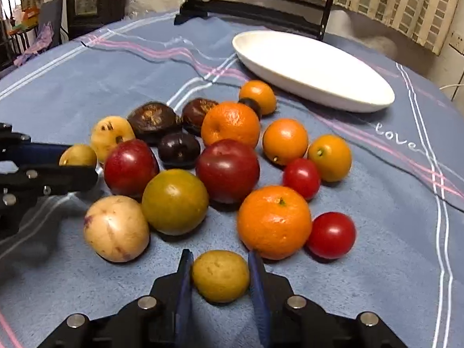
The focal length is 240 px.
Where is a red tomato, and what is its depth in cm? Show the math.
Location: (301, 175)
Edges: (286, 166), (319, 187)
Size in the image = sqrt((319 - 286)^2 + (187 - 166)^2) = 39 px
Real size: about 2.8 cm
Depth = focal length * real size / size in the image = 240 * 2.8 / 39 = 17.2 cm
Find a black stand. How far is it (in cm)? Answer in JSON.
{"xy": [193, 8], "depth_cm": 49.4}
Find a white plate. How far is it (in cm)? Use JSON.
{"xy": [309, 68], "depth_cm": 33.3}
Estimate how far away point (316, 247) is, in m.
0.135
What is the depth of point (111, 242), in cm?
11.8
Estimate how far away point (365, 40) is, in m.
0.812
